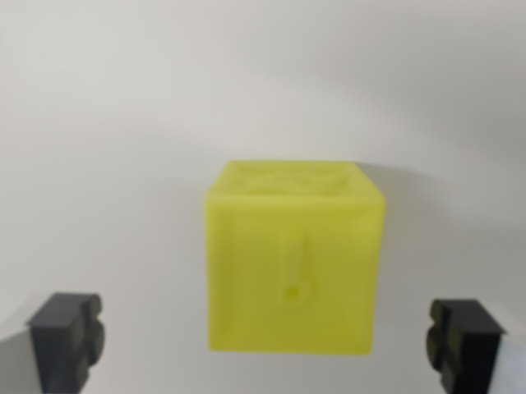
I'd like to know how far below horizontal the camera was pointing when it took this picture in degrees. 74
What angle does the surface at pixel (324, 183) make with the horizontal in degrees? 86
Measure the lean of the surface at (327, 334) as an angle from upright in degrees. 88
